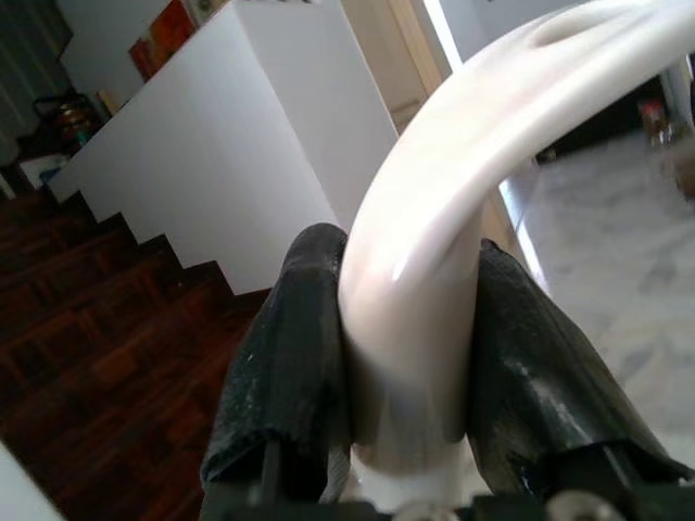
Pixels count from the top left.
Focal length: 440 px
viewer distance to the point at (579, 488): 2.7 inches
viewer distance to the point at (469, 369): 2.7 inches
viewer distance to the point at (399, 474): 2.8 inches
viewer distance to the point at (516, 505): 2.5 inches
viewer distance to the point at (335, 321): 2.5 inches
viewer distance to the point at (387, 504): 2.8 inches
